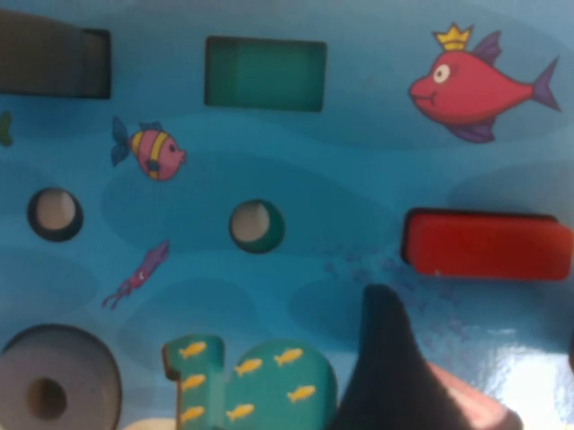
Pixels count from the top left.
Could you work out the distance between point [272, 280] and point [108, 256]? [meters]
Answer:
0.039 meters
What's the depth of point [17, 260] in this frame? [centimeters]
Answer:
12.9 centimeters
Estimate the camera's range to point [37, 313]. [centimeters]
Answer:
13.1 centimeters
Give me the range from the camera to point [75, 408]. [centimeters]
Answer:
12.5 centimeters
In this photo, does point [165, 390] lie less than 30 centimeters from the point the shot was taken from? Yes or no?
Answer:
yes
